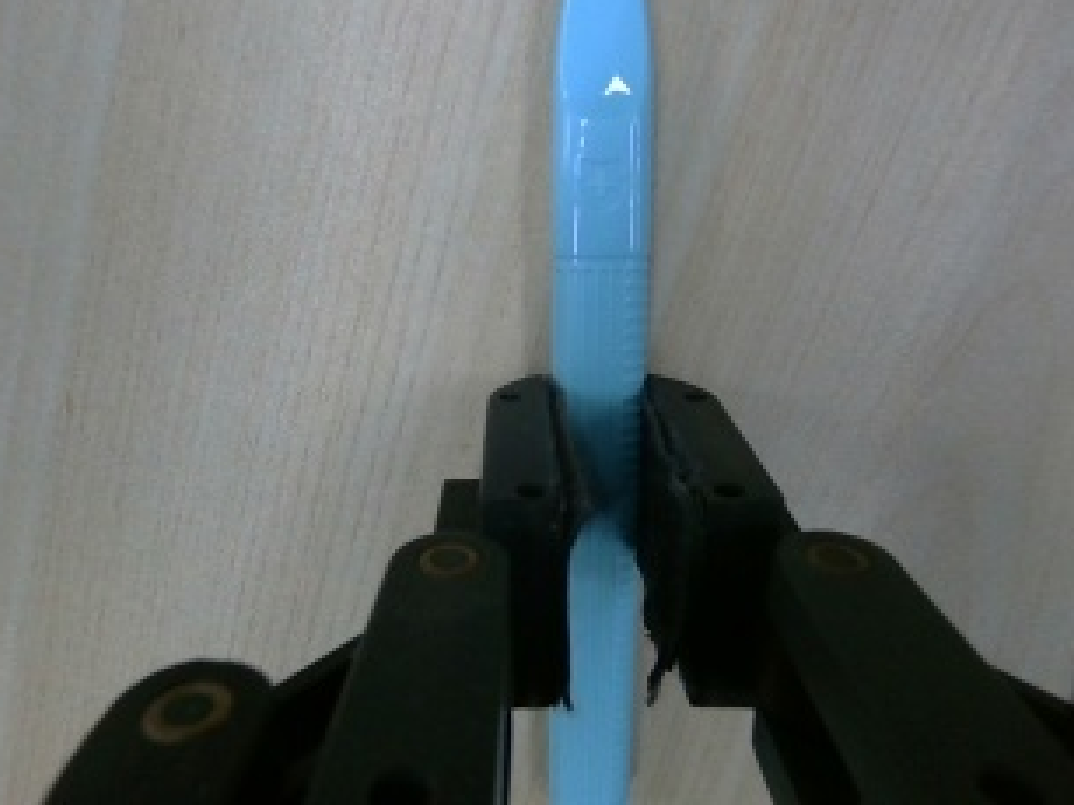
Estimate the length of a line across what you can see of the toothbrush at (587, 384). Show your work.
Real size ≈ 1.0 cm
Edge pixels: (556, 384), (640, 385)
Apparent size = √((640 - 556)² + (385 - 384)²) = 84 px
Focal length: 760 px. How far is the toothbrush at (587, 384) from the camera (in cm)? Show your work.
Depth = focal length × real size / apparent size = 760 × 1.0 / 84 = 9.0 cm
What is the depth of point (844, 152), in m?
0.10
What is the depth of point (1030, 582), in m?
0.12
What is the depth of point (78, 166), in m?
0.11
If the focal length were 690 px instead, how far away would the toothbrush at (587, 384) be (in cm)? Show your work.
Depth = focal length × real size / apparent size = 690 × 1.0 / 84 = 8.2 cm
